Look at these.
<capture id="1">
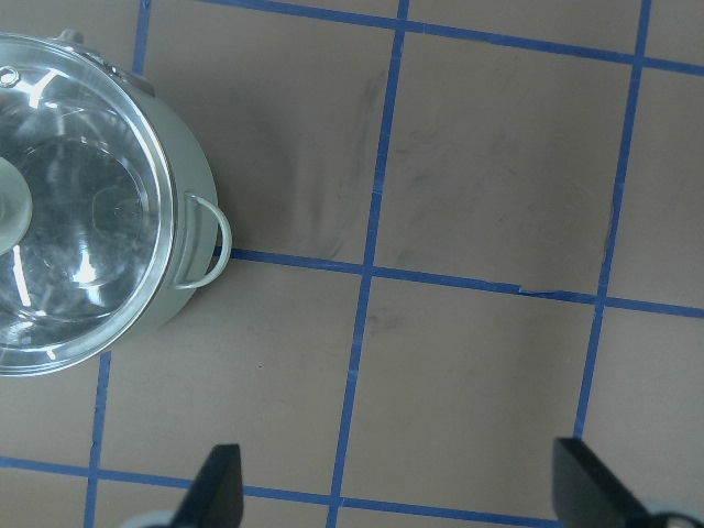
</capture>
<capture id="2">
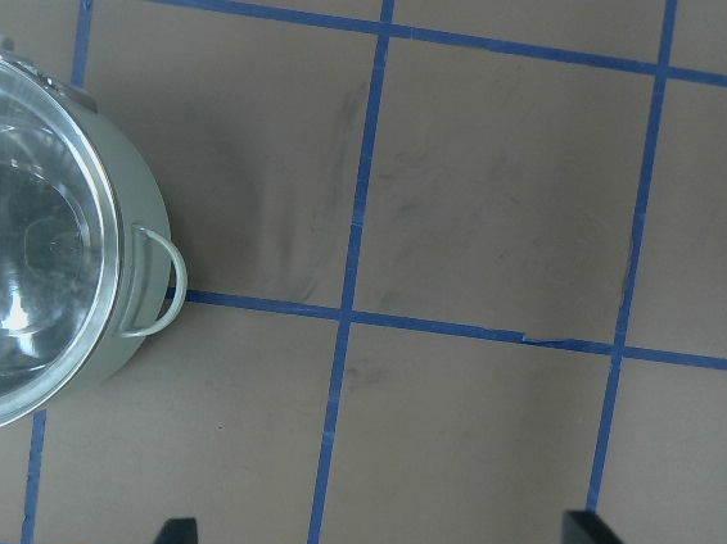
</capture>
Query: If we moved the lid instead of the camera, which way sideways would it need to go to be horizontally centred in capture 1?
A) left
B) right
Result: B
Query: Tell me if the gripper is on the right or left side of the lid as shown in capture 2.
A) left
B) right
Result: B
